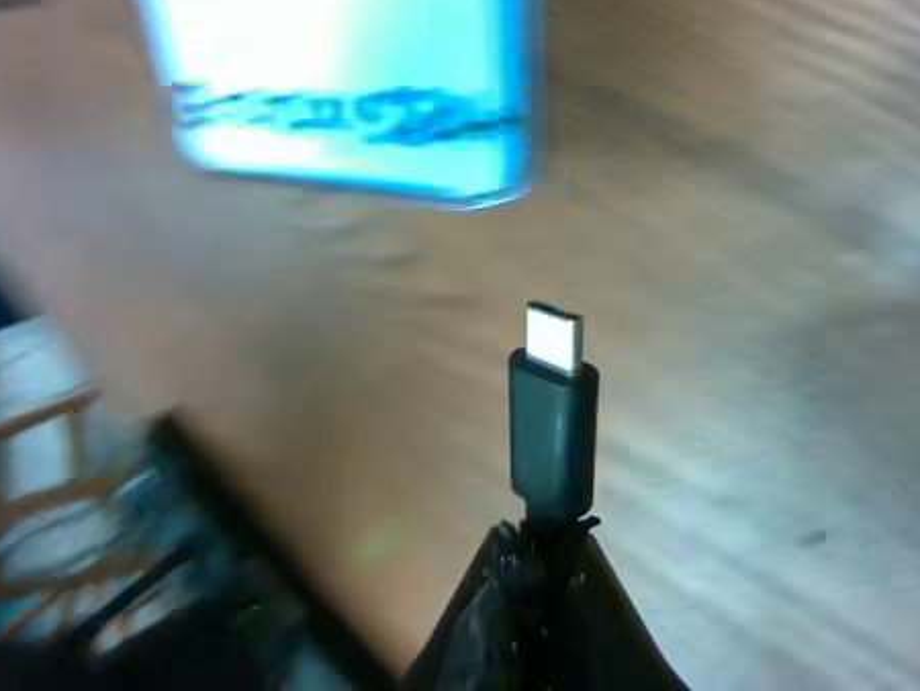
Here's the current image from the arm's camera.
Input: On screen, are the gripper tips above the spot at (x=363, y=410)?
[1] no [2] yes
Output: [1] no
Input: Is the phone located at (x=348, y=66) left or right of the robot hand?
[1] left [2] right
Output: [1] left
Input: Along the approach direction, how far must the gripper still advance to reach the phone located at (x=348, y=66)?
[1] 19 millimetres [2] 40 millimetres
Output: [2] 40 millimetres
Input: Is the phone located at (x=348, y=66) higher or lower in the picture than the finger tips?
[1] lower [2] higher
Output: [2] higher
